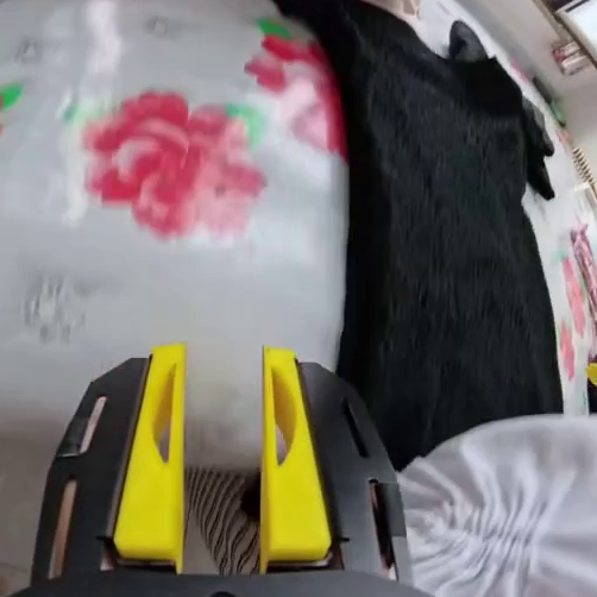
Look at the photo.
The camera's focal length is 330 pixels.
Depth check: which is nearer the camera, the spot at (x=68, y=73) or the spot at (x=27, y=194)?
spot at (x=27, y=194)

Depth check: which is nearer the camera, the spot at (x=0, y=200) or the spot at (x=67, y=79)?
spot at (x=0, y=200)

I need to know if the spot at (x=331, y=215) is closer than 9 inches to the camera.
nope

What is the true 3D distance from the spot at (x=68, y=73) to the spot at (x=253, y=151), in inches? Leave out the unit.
8.2

